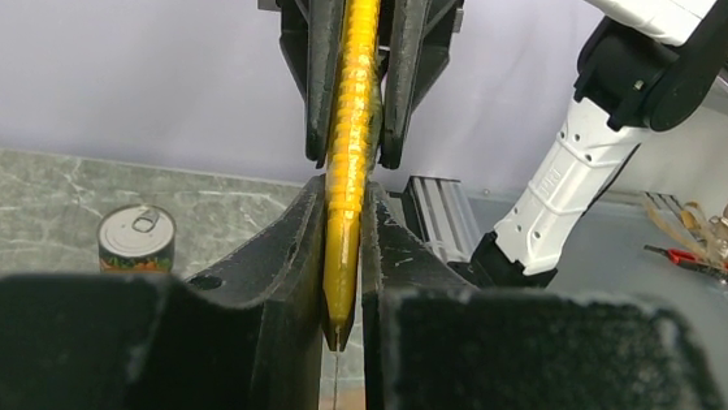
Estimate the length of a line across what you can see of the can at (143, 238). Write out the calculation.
Real size ~ 7.0 cm
Edges: (98, 238), (173, 238)
Apparent size = 173 - 98 = 75 px
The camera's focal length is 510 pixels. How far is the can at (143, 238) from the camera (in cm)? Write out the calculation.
Depth = focal length * real size / apparent size = 510 * 7.0 / 75 = 47.6 cm
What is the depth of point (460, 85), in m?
0.790
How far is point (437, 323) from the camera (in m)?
0.032
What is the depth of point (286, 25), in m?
0.189
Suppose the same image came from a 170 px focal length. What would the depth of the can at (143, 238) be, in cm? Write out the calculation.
Depth = focal length * real size / apparent size = 170 * 7.0 / 75 = 15.9 cm
